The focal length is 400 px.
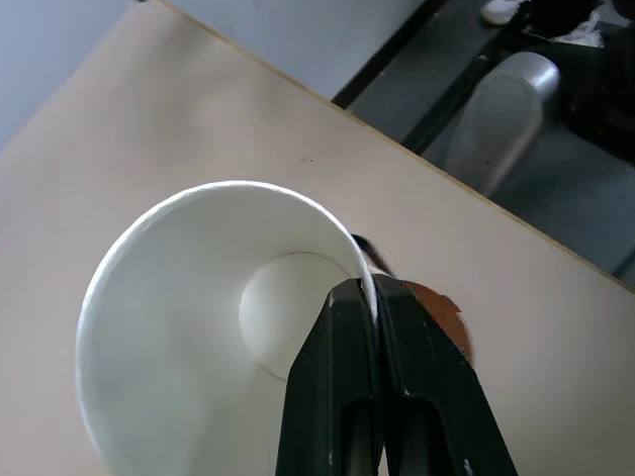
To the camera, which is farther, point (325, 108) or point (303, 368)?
point (325, 108)

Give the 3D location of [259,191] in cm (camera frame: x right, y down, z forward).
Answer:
(-1.2, -1.0, 8.6)

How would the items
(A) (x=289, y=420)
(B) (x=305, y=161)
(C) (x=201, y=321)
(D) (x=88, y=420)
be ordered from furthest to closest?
(B) (x=305, y=161)
(C) (x=201, y=321)
(D) (x=88, y=420)
(A) (x=289, y=420)

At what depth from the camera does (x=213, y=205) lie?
0.09m

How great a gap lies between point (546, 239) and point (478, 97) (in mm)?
314

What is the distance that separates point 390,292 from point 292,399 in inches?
1.12

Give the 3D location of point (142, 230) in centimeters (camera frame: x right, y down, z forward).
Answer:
(-3.9, -0.2, 8.8)

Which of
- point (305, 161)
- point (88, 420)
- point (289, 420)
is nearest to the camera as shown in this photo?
point (289, 420)

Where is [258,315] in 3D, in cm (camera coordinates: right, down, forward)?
(-2.2, 2.9, 14.6)

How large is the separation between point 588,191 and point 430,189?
83.0 cm

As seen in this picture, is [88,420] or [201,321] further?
[201,321]

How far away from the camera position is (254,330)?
0.15 m

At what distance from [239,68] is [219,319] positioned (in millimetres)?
316

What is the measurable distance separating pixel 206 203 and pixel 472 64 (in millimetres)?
1124

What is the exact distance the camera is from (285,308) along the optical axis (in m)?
0.14

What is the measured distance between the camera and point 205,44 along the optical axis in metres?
0.41

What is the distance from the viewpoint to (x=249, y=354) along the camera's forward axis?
14.3 centimetres

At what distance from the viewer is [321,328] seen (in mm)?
72

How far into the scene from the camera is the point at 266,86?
0.37 metres

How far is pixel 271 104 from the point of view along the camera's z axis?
1.182ft

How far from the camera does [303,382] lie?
64 mm

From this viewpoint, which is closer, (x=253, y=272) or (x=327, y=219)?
(x=327, y=219)

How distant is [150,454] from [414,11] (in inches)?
46.08
